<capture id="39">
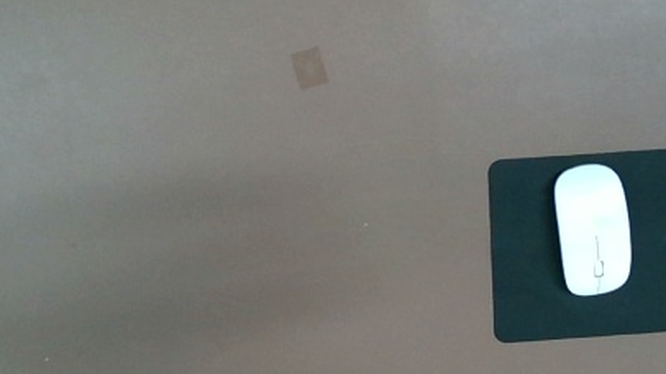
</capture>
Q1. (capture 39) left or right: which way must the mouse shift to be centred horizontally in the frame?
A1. left

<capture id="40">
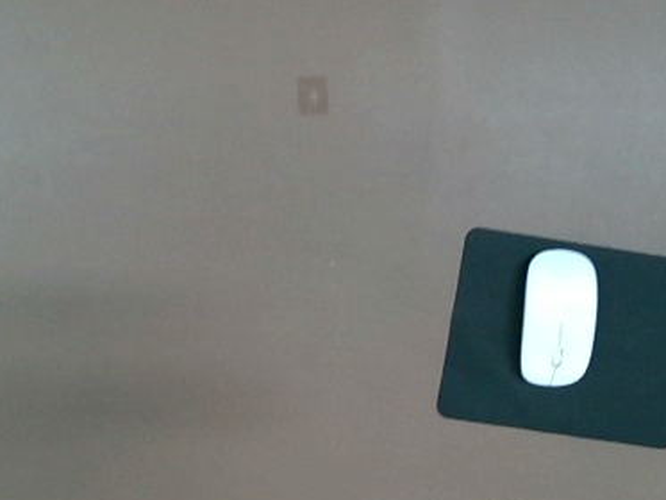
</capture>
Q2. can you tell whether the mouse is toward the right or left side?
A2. right

